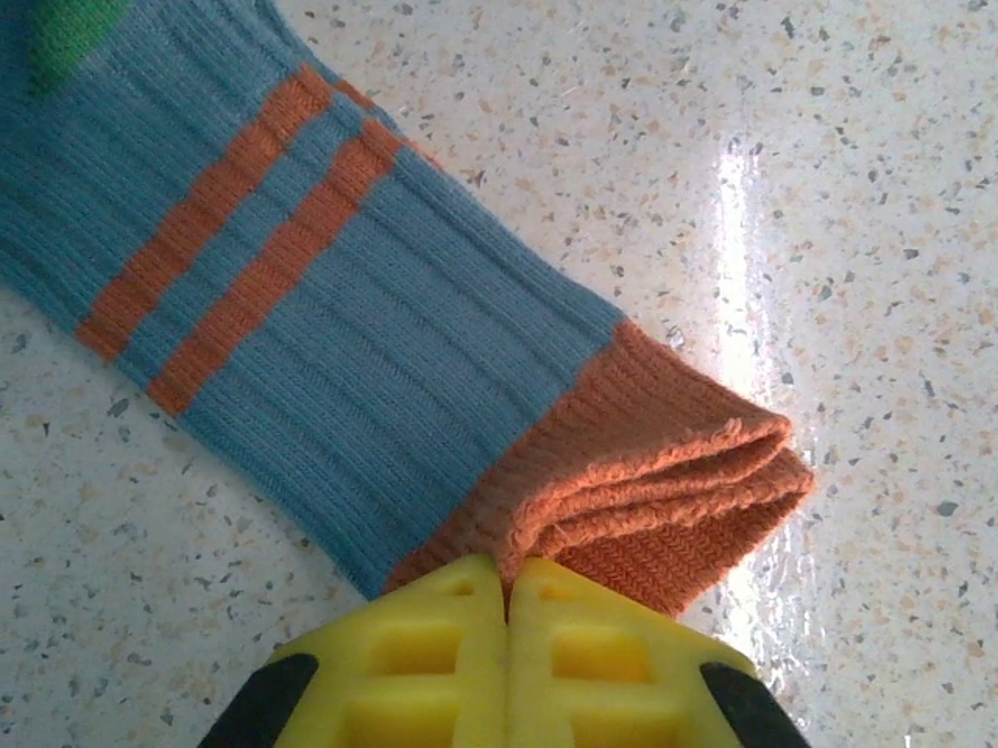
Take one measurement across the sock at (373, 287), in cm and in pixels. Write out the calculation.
Actual size ≈ 7.7 cm
Edge pixels: (230, 464), (457, 184)
Size in the image = √((457 − 230)² + (464 − 184)²) = 360 px
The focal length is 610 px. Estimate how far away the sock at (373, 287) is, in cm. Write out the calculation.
Distance from the camera = focal length × actual size ÷ size in the image = 610 × 7.7 ÷ 360 = 13.0 cm
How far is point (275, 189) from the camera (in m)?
0.130
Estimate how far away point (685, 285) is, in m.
0.144
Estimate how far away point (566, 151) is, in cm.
14.5
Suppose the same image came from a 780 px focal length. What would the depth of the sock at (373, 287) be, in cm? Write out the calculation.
Distance from the camera = focal length × actual size ÷ size in the image = 780 × 7.7 ÷ 360 = 16.7 cm
